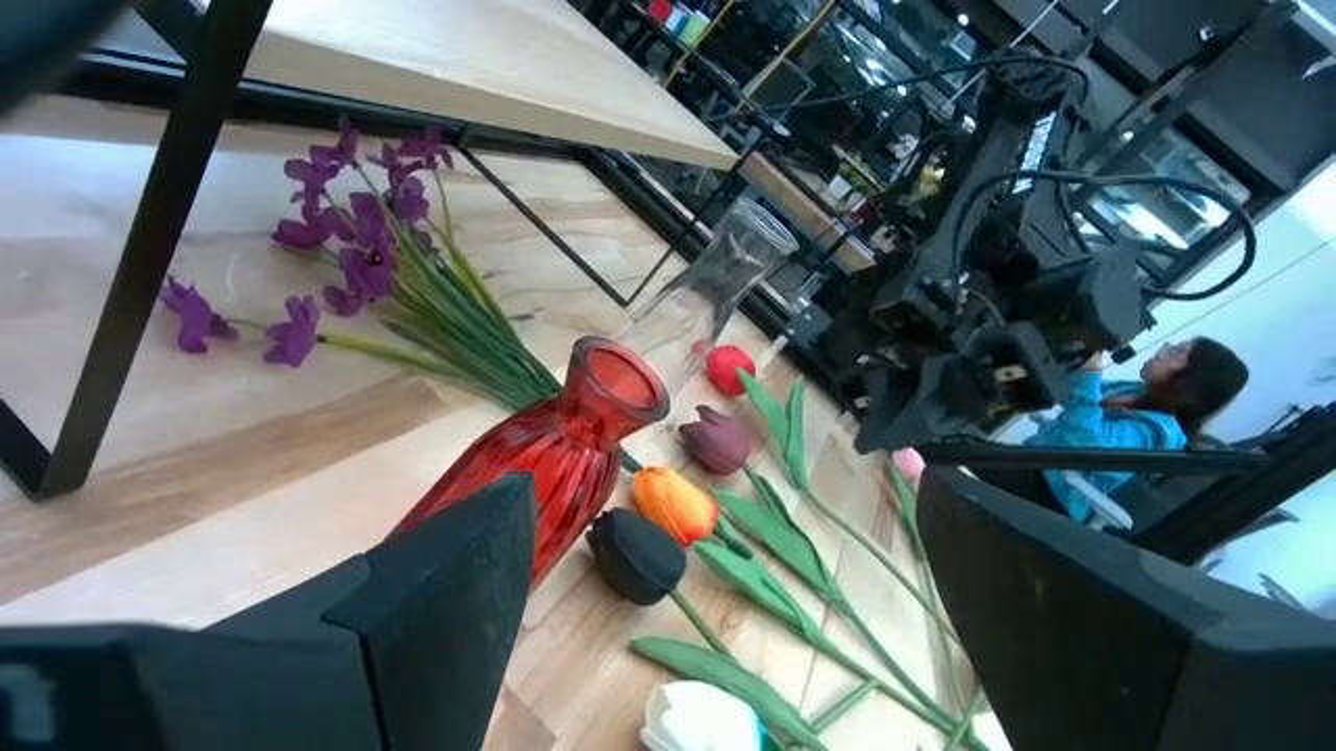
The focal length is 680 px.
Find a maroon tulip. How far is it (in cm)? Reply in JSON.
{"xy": [717, 439], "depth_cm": 42.3}
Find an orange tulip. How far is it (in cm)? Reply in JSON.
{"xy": [675, 503], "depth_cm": 33.6}
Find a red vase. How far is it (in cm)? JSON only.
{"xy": [554, 441], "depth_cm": 21.7}
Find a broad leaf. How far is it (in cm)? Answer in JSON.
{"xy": [698, 664], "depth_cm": 29.8}
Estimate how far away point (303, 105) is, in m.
0.425
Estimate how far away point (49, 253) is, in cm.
24.1
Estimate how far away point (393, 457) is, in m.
0.276
